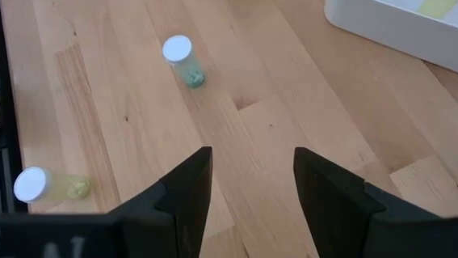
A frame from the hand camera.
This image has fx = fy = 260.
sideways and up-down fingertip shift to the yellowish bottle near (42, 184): Left: 160 millimetres and down: 69 millimetres
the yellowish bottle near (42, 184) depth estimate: 204 millimetres
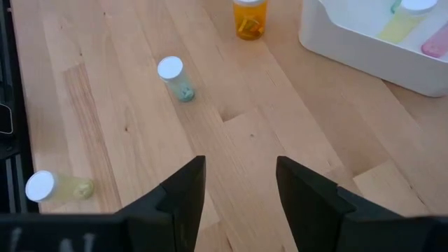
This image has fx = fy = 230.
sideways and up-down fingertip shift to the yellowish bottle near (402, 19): Right: 169 millimetres and up: 76 millimetres
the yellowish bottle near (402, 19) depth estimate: 226 millimetres
